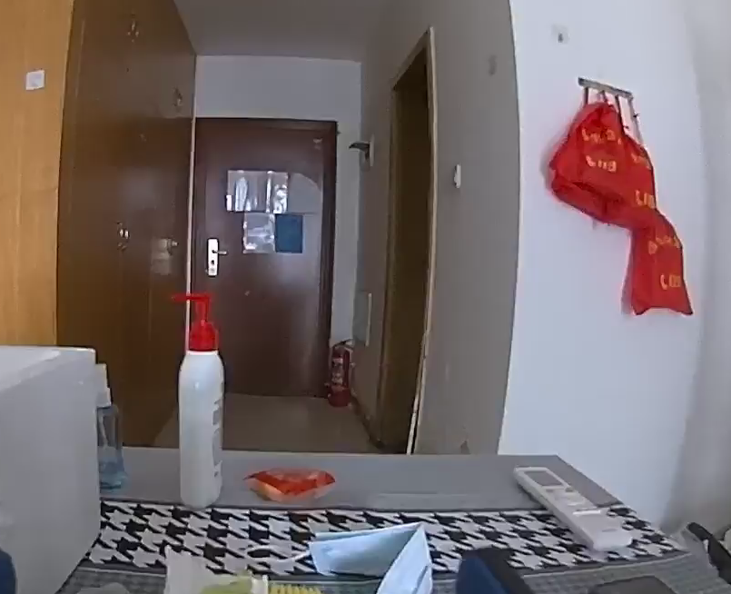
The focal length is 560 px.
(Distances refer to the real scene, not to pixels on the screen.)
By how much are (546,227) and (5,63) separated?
5.326 ft

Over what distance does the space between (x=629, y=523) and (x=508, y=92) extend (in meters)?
1.319

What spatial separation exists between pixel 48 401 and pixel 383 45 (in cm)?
332.0

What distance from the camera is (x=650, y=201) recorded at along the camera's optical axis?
1.426m

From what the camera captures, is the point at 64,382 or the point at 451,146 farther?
the point at 451,146

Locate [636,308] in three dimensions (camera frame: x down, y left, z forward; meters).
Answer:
(0.002, -0.805, 1.510)

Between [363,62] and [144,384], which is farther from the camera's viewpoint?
[363,62]

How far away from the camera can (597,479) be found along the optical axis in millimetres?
1576

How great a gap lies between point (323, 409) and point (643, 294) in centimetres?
261.0

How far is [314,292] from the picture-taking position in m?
4.033

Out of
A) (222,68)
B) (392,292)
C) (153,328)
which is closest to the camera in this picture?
(153,328)

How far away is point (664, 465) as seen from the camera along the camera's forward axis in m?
1.623

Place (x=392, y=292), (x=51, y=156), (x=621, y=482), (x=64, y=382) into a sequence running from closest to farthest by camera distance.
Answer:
(x=64, y=382)
(x=51, y=156)
(x=621, y=482)
(x=392, y=292)

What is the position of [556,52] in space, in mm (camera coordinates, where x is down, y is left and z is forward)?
(-733, -596, 1483)

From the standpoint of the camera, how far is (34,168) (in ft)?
4.438

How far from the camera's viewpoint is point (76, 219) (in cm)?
154.1

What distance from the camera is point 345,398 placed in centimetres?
388.1

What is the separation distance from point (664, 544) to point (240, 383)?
3.723 m

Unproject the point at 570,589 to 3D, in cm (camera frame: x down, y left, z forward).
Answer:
(22.1, -17.8, 38.4)

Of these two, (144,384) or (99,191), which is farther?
(144,384)

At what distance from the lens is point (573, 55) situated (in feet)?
4.895

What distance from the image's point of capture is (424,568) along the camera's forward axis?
0.366 m

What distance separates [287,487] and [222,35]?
3.662 m
